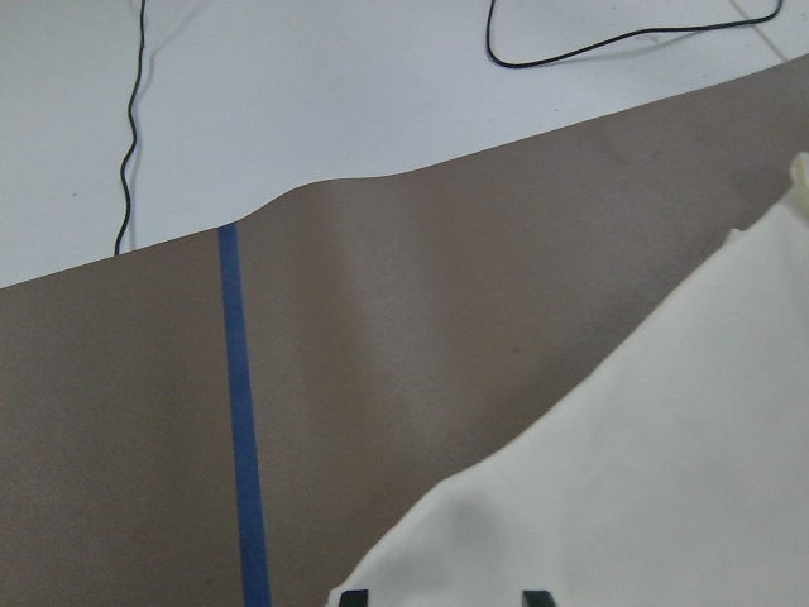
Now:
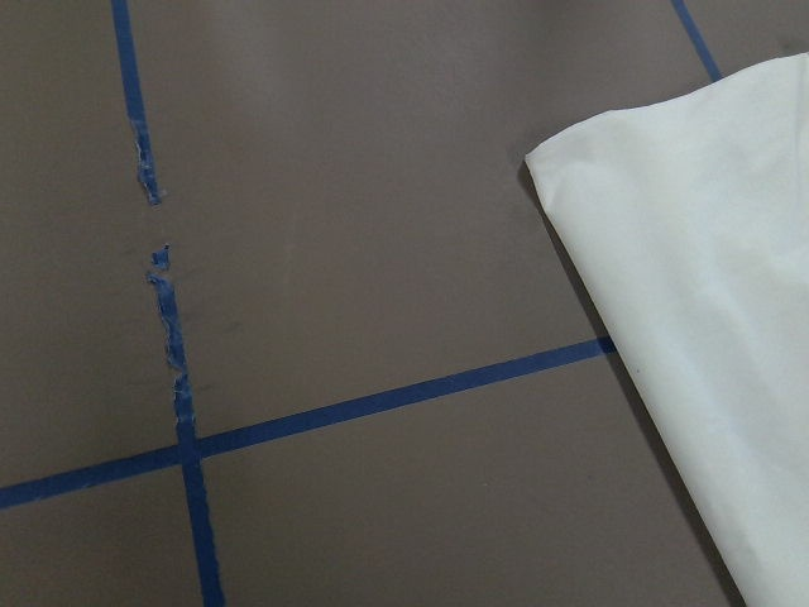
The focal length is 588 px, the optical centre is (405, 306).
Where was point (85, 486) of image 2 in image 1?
out of view
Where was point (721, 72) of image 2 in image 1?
out of view
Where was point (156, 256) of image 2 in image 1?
out of view
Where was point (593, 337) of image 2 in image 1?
out of view
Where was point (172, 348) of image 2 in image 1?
out of view
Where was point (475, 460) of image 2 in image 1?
out of view
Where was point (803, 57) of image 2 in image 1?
out of view
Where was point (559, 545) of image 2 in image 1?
out of view
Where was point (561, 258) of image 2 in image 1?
out of view
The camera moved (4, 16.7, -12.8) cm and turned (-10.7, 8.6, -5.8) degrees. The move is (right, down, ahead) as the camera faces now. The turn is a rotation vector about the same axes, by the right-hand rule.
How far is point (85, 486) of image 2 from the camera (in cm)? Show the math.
In image 1: out of view, so can't triangulate
Depth by eye ≈ 28.8 cm
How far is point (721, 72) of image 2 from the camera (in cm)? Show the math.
In image 1: out of view, so can't triangulate
Depth by eye ≈ 42.6 cm
